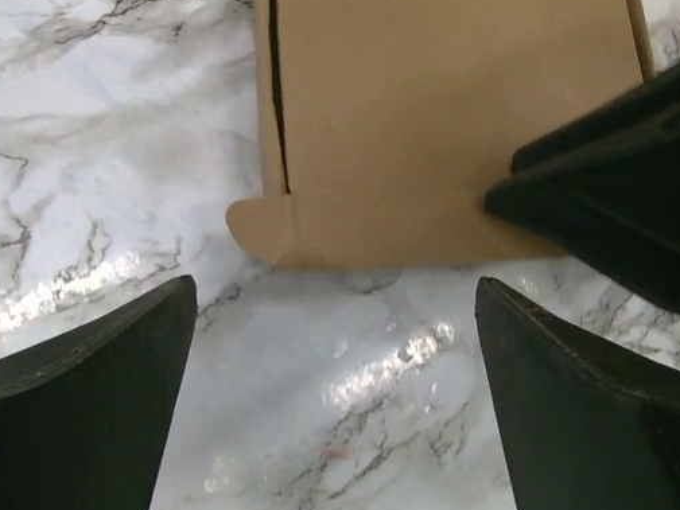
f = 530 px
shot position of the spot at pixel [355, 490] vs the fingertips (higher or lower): Lower.
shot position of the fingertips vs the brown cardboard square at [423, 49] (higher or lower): Lower.
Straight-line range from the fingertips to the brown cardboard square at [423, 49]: 13.1 centimeters.
